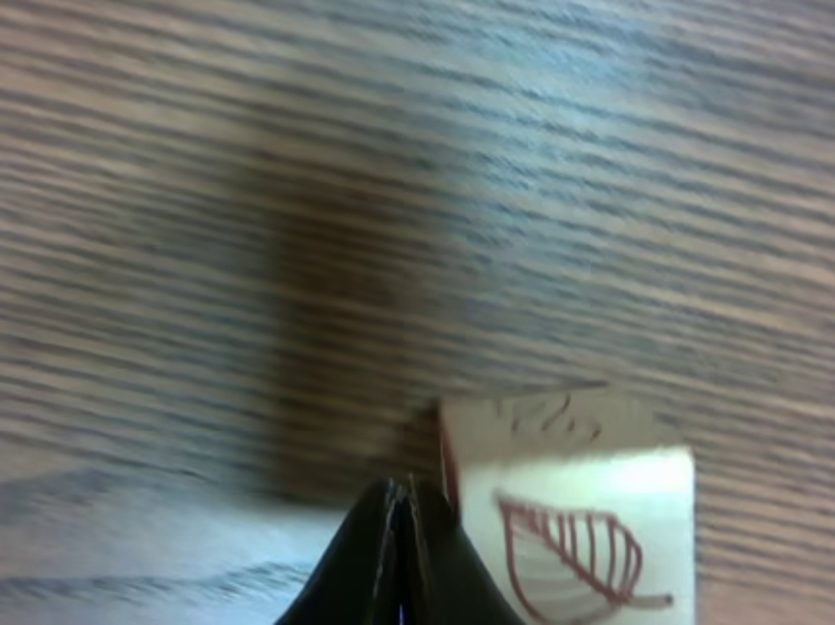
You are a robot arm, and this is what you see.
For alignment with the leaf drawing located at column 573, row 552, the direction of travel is right.
